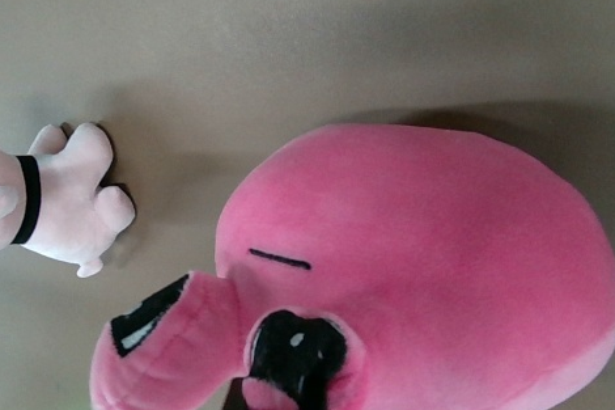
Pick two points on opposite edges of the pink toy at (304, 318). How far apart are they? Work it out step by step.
Actual span ≈ 20.2 cm
Edge pixels: (92, 392), (595, 217)
Span in pixels = √((595 - 92)² + (392 - 217)²) = 533 px
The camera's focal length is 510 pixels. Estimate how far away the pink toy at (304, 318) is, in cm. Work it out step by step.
Depth = focal length · actual span / span in pixels = 510 · 20.2 / 533 = 19.3 cm
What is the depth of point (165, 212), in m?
0.43
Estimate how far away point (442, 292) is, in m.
0.18
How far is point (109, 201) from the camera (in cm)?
43.4
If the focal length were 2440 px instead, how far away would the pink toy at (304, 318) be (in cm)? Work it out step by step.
Depth = focal length · actual span / span in pixels = 2440 · 20.2 / 533 = 92.5 cm
